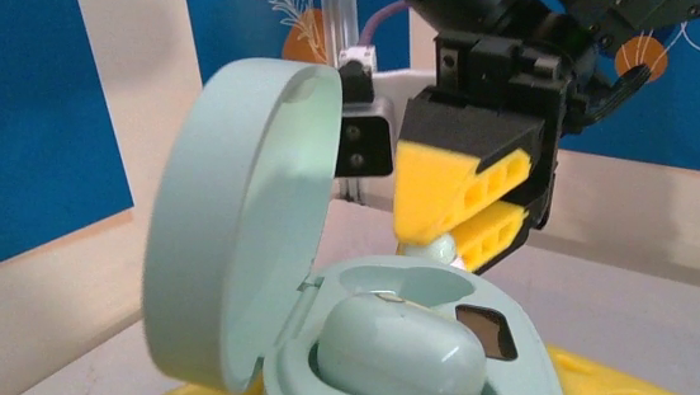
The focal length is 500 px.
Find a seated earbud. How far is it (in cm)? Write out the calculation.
Position in the image: (389, 351)
Edges: (324, 322), (481, 392)
Size in the image = √((481 - 324)² + (392 - 322)²) = 172 px
Real size ≈ 2.2 cm
Depth = focal length × real size / size in the image = 500 × 2.2 / 172 = 6.4 cm
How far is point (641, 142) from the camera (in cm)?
66.3
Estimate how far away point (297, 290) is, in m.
0.09
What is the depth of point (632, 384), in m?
0.07
